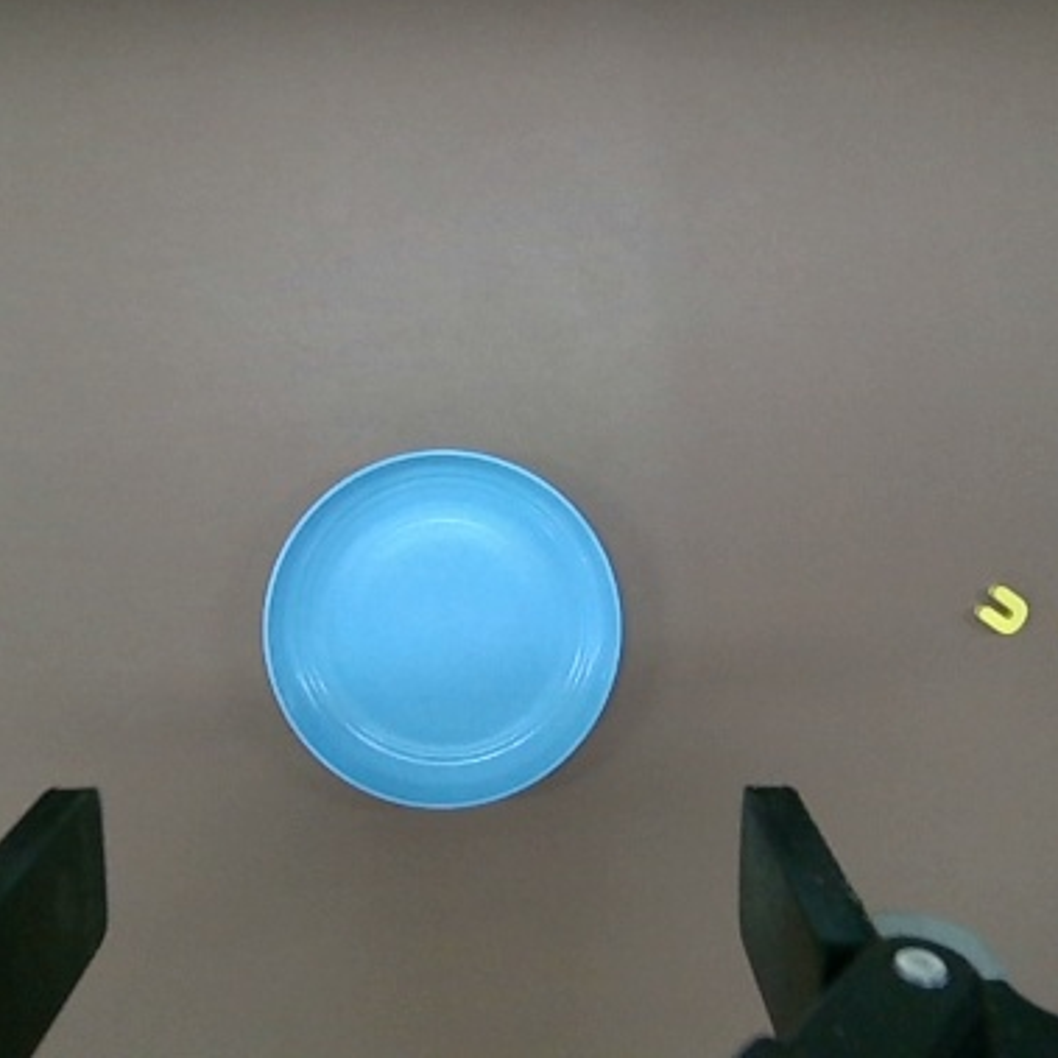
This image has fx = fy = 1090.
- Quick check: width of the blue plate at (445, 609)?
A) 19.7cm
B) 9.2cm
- A
